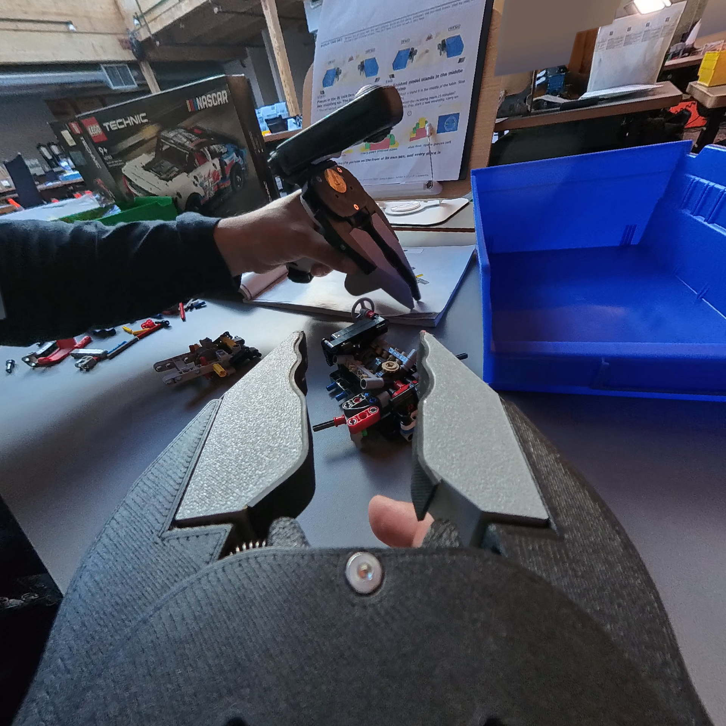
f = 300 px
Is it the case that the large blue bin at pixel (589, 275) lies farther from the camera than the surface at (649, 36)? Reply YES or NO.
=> NO
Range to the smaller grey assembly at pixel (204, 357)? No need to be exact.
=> 28 cm
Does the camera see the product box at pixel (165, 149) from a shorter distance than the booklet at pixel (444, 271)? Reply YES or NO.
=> NO
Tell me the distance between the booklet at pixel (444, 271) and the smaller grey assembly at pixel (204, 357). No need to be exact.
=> 29 cm
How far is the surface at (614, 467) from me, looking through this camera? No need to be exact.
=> 17 cm
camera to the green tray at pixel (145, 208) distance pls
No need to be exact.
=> 59 cm
